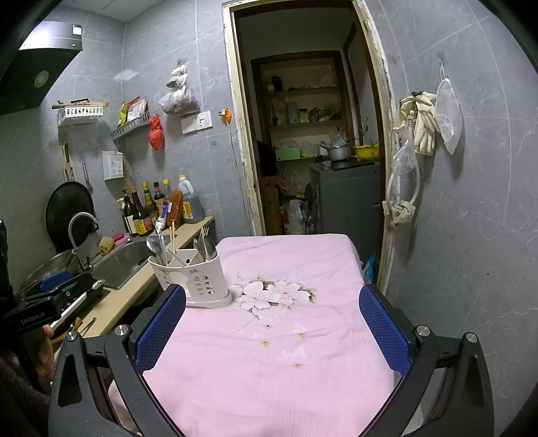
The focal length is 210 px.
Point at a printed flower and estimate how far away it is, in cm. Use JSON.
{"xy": [255, 298], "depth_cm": 46.7}
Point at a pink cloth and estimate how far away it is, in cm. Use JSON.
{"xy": [303, 367], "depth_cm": 27.6}
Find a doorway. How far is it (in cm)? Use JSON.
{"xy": [281, 69], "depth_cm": 179.6}
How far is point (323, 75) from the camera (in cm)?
176.1
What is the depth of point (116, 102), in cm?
84.2
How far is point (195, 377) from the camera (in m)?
0.268
